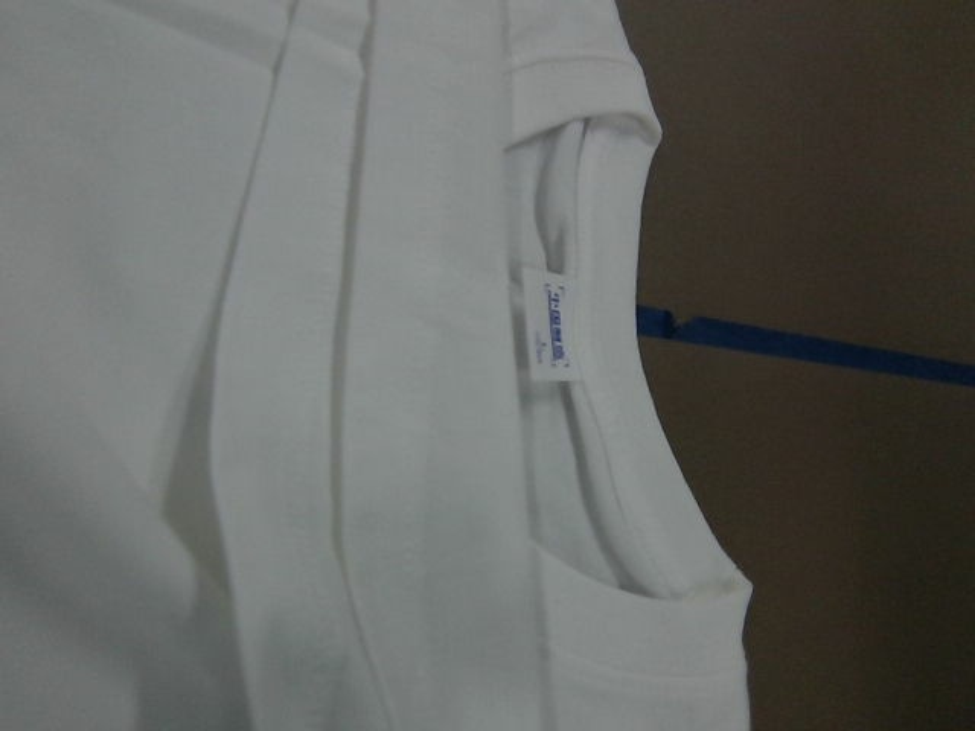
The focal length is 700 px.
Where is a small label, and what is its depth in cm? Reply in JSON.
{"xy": [550, 297], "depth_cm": 20.3}
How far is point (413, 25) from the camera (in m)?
0.201
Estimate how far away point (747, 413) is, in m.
0.239
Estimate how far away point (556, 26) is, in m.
0.229
